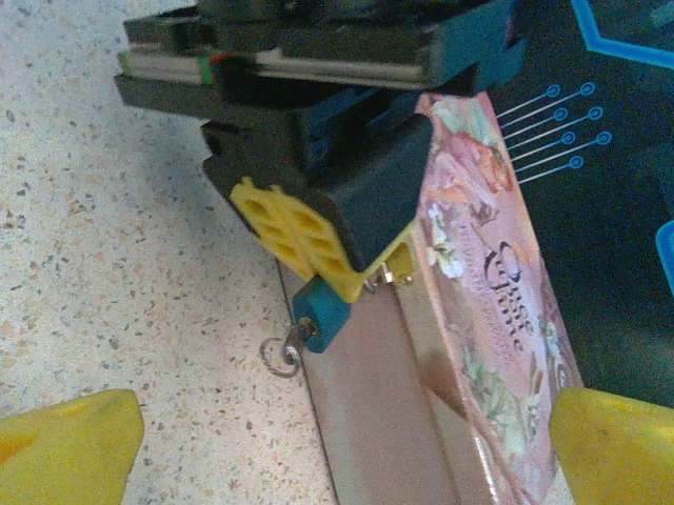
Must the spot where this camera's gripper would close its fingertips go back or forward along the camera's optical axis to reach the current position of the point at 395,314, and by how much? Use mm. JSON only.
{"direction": "forward", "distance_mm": 83}

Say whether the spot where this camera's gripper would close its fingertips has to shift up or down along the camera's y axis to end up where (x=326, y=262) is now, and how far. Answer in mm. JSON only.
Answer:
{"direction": "up", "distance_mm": 33}

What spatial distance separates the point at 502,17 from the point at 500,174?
211 mm

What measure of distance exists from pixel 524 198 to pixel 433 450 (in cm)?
53.8

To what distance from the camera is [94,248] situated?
0.159 metres

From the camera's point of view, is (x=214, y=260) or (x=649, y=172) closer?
(x=214, y=260)

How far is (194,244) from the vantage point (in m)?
0.192

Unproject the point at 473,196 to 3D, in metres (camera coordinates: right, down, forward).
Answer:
(0.077, -0.035, 0.234)

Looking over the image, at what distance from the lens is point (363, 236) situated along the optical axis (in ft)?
0.386

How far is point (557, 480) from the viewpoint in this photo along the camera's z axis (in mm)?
217

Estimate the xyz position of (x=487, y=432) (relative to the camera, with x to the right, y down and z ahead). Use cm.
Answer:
(5.8, 6.9, 16.1)

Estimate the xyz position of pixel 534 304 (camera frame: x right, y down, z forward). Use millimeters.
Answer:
(124, 30, 259)

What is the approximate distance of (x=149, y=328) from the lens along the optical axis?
16.7cm

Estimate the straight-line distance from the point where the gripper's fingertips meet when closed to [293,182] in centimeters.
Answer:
5.6

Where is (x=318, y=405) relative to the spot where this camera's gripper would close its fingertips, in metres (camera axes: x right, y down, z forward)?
(-0.012, 0.043, 0.123)

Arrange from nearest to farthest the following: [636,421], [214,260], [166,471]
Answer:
1. [636,421]
2. [166,471]
3. [214,260]

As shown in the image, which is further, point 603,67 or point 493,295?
point 603,67

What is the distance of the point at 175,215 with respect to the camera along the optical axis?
0.188m

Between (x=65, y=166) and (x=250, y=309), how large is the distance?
9.9 centimetres

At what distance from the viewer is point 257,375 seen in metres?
0.200

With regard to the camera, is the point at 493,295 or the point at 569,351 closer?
the point at 493,295

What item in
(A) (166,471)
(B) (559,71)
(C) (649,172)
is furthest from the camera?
(B) (559,71)

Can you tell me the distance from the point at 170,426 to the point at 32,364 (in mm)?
55

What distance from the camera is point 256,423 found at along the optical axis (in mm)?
192

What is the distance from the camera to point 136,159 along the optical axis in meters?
0.181

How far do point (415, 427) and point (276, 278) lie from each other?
0.104 metres

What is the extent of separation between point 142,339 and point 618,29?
676 millimetres
